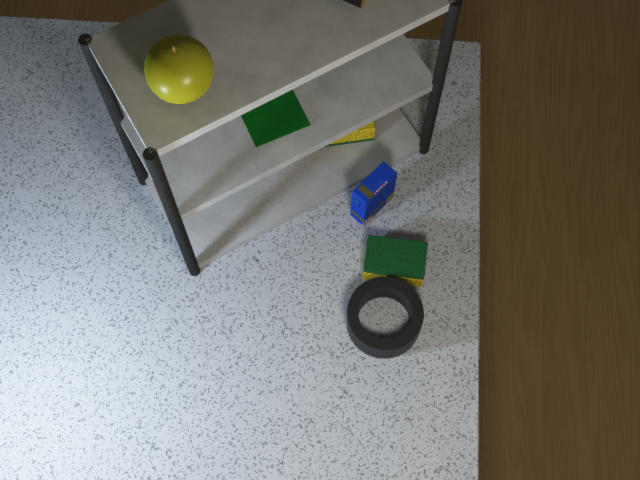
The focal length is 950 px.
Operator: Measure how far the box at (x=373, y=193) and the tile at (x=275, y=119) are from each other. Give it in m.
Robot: 0.19
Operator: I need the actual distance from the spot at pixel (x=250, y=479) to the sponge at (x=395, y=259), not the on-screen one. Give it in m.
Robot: 0.37
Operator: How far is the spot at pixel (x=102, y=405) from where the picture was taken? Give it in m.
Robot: 1.33
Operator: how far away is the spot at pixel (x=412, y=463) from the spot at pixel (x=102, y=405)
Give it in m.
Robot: 0.44
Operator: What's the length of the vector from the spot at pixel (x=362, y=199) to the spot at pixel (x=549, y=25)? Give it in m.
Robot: 1.36
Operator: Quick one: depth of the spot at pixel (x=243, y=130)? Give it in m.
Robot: 1.26
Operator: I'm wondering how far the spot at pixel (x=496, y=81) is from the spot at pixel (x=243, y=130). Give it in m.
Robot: 1.32
